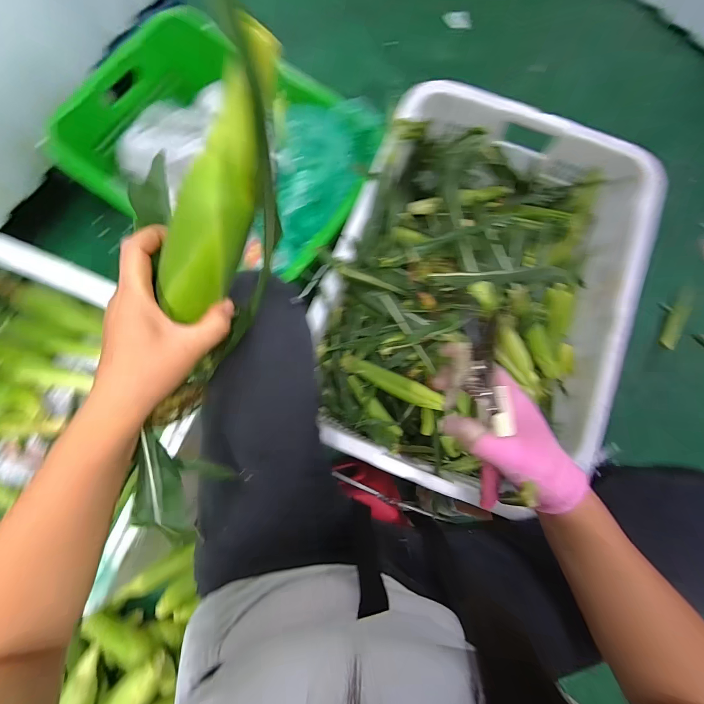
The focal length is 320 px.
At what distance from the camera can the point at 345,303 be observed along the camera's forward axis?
22.94 inches

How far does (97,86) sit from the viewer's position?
68.1 cm

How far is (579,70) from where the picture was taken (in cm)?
133.7

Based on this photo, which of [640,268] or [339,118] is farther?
[339,118]

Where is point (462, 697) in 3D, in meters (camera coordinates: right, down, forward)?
(0.060, 0.188, 0.177)

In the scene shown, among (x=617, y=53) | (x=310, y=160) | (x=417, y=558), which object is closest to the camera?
(x=417, y=558)

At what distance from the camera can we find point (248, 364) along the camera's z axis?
390mm

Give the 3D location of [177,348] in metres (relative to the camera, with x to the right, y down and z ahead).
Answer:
(-0.139, -0.003, 0.259)

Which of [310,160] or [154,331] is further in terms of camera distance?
[310,160]

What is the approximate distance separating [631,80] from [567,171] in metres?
1.090

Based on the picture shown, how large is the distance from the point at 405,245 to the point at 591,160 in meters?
0.396

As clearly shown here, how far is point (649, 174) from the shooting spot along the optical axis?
1.830 feet

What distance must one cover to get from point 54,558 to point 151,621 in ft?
2.236

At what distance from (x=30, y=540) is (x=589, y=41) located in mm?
2086

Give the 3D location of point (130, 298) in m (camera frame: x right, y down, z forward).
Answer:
(-0.171, -0.042, 0.251)

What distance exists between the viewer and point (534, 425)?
280 millimetres

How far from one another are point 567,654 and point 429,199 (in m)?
0.749

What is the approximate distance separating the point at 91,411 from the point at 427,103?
0.676 meters

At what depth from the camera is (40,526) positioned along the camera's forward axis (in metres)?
0.237

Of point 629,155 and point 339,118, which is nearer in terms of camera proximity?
point 629,155

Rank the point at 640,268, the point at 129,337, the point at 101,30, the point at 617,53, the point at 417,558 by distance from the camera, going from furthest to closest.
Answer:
the point at 617,53
the point at 101,30
the point at 640,268
the point at 417,558
the point at 129,337

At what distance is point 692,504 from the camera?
40.9 centimetres

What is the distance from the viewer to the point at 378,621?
27.9 cm
